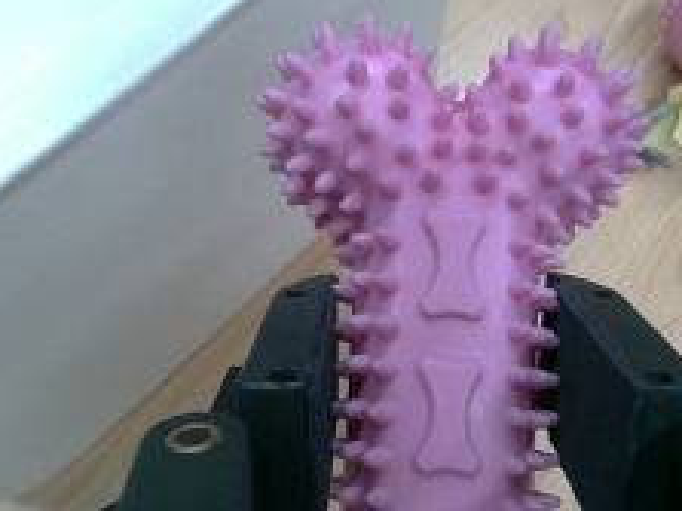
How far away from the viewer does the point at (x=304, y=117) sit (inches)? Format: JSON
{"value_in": 3.3}
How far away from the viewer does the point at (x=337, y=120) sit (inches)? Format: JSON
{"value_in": 3.2}
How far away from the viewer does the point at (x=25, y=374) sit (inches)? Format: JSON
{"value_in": 7.1}
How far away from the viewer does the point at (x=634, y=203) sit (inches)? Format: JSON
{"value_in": 10.9}
